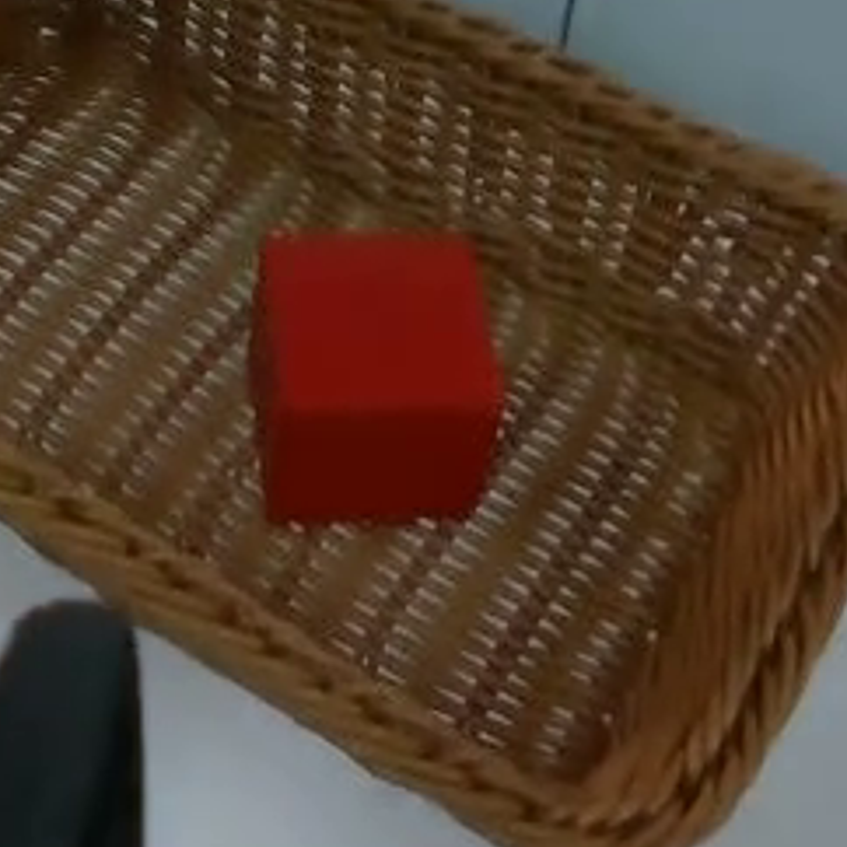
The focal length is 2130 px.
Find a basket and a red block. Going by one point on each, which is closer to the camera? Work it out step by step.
Basket: pixel (8, 299), depth ≈ 65.8 cm
Red block: pixel (372, 369), depth ≈ 57.9 cm
Depths: 57.9 < 65.8
Closer to the camera: red block
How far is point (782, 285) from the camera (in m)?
0.612
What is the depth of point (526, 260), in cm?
66.5
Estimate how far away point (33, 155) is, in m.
0.696
